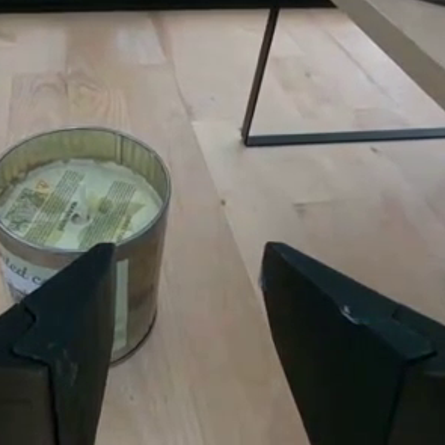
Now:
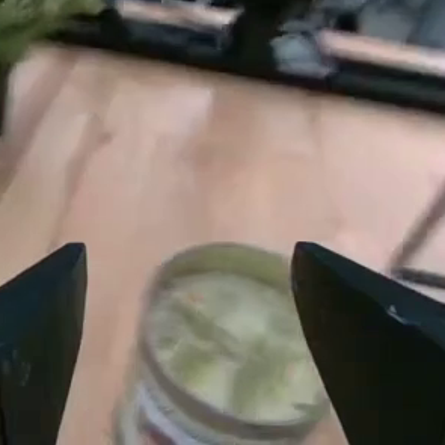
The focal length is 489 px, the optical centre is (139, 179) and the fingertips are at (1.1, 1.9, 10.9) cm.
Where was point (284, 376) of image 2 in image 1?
[128, 224]
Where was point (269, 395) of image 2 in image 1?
[113, 238]
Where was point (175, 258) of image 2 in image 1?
[14, 154]
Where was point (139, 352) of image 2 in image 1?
out of view
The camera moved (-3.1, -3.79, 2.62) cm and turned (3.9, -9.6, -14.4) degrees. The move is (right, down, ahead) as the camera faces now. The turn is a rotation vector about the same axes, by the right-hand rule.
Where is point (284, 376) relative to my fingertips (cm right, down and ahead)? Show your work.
In image 1: (128, 224)
Lens distortion: small
Corrected for the turn = (128, 224) rotated by (-3.9, 9.6, 14.4) degrees = (195, 264)
Disparity in y = 264 - 376 = -112 px
Pixels from centre = 264 - 179 = 85 px
Depth = (focal length · move down - pixels from centre · move ahead) / disparity = (489 · (-3.79) - 85 · 2.62) / (-112) = (-1853.31 - 222.7) / (-112) = -2076.01 / (-112) = 18.5 cm
Right of the camera = (x - centre x) · depth / focal length = (284 - 139) · 18.5 / 489 = 5.5 cm
Down from the camera = (y - centre y) · depth / focal length = (376 - 179) · 18.5 / 489 = 7.5 cm
Offset = (right, down, depth) - fingertips = (5.5, 7.5, 18.5) - (1.1, 1.9, 10.9) = (4.4, 5.6, 7.6) cm
Between the fingers? no
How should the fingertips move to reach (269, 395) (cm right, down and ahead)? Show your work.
In image 1: (113, 238)
Lens distortion: small
Corrected for the turn = (113, 238) rotated by (-3.9, 9.6, 14.4) degrees = (176, 274)
Disparity in y = 274 - 395 = -121 px
Pixels from centre = 274 - 179 = 95 px
Depth = (focal length · move down - pixels from centre · move ahead) / disparity = (489 · (-3.79) - 95 · 2.62) / (-121) = (-1853.31 - 248.9) / (-121) = -2102.21 / (-121) = 17.4 cm
Right of the camera = (x - centre x) · depth / focal length = (269 - 139) · 17.4 / 489 = 4.6 cm
Down from the camera = (y - centre y) · depth / focal length = (395 - 179) · 17.4 / 489 = 7.7 cm
Offset = (right, down, depth) - fingertips = (4.6, 7.7, 17.4) - (1.1, 1.9, 10.9) = (3.5, 5.8, 6.5) cm
Between the fingers? no
